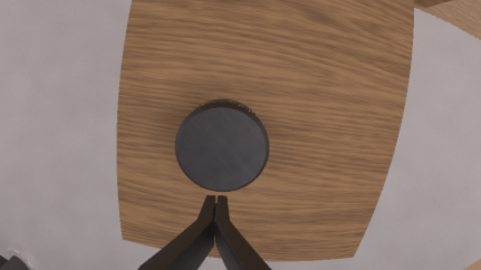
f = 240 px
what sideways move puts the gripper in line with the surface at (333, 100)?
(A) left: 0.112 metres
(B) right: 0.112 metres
B
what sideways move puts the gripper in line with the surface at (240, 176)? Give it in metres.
Right: 0.014 metres
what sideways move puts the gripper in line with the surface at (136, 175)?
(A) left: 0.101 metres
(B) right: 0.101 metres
A
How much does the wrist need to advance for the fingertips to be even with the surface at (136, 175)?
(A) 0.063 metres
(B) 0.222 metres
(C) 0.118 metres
C
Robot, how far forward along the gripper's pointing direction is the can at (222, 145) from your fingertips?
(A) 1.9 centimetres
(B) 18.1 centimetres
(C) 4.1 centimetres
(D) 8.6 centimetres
D
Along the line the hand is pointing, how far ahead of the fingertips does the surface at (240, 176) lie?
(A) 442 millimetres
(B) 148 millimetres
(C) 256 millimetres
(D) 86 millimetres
D
